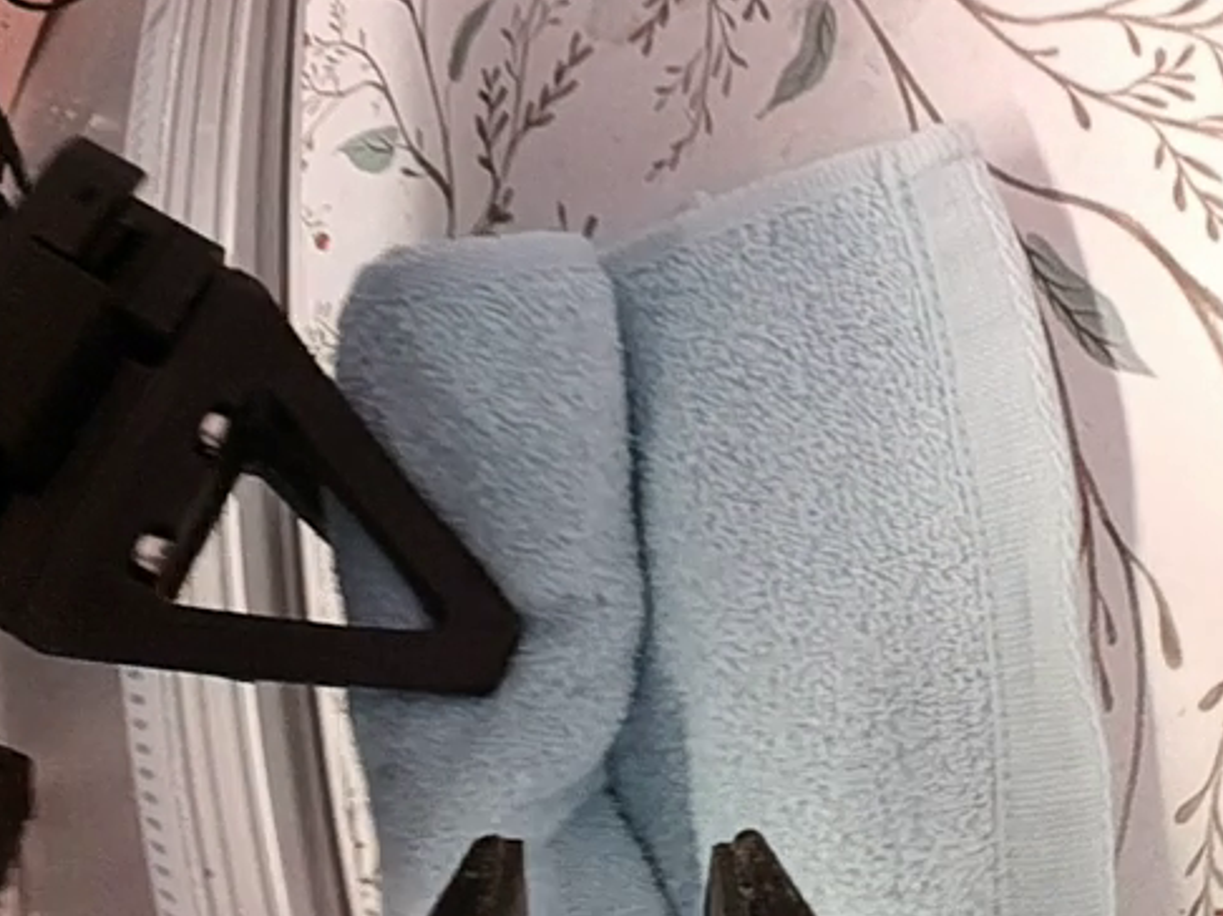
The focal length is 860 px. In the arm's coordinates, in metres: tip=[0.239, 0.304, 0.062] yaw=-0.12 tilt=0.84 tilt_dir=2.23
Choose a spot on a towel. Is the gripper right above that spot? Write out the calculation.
Towel: at (866, 693)
Where the gripper would land: (794, 771)
Offset right in the image ≈ 0.012 m
Offset up in the image ≈ 0.014 m
Image right, in the arm's axes = (cos(yaw), sin(yaw)) = (cos(-0.12), sin(-0.12)) = (0.993, -0.120)
Image up, in the arm's axes = (-sin(yaw), cos(yaw)) = (0.120, 0.993)
Move = offset right · image right + offset up · image up = 0.012 · (0.993, -0.120) + 0.014 · (0.120, 0.993) = (0.014, 0.012) m
Goal = tip + move = (0.239, 0.304) + (0.014, 0.012) = (0.253, 0.316) m
Distance to move = √(0.014² + 0.012²) = 0.018 m
Lined up (within 0.02 m)? 0.018 < 0.02, so yes
